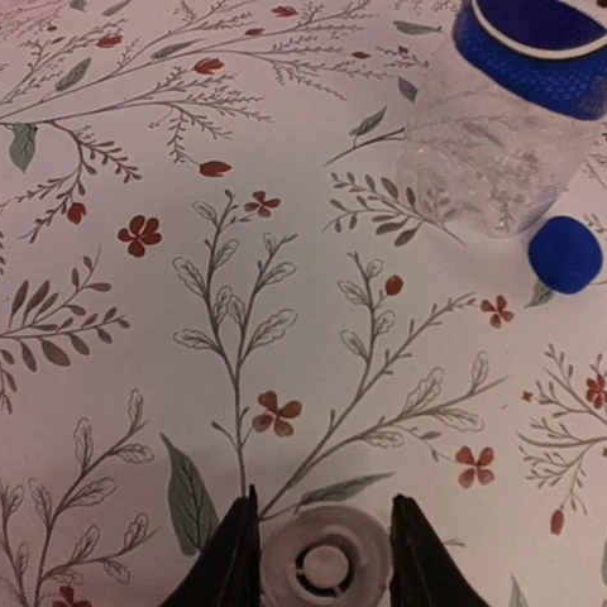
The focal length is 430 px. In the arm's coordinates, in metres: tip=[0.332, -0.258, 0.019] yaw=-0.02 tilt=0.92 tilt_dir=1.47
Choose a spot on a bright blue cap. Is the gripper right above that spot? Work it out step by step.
Bright blue cap: at (565, 253)
Spot straight below the gripper: (320, 515)
Error right in the image ≈ 0.094 m
Error up in the image ≈ 0.086 m
Image right, in the arm's axes = (cos(yaw), sin(yaw)) = (cos(-0.02), sin(-0.02)) = (1.000, -0.020)
Image up, in the arm's axes = (-sin(yaw), cos(yaw)) = (0.020, 1.000)
Move = error right × image right + error up × image up = 0.094 × (1.000, -0.020) + 0.086 × (0.020, 1.000) = (0.096, 0.084) m
Target = tip + move = (0.332, -0.258) + (0.096, 0.084) = (0.428, -0.174) m
Distance to move = √(0.096² + 0.084²) = 0.128 m
Lined up (within 0.02 m)? 0.128 ≥ 0.02, so no
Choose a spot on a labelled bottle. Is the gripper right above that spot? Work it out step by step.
Labelled bottle: at (516, 114)
Spot straight below the gripper: (320, 515)
Error right in the image ≈ 0.048 m
Error up in the image ≈ 0.095 m
Image right, in the arm's axes = (cos(yaw), sin(yaw)) = (cos(-0.02), sin(-0.02)) = (1.000, -0.020)
Image up, in the arm's axes = (-sin(yaw), cos(yaw)) = (0.020, 1.000)
Move = error right × image right + error up × image up = 0.048 × (1.000, -0.020) + 0.095 × (0.020, 1.000) = (0.050, 0.094) m
Target = tip + move = (0.332, -0.258) + (0.050, 0.094) = (0.382, -0.164) m
Distance to move = √(0.050² + 0.094²) = 0.106 m
Lined up (within 0.02 m)? 0.106 ≥ 0.02, so no
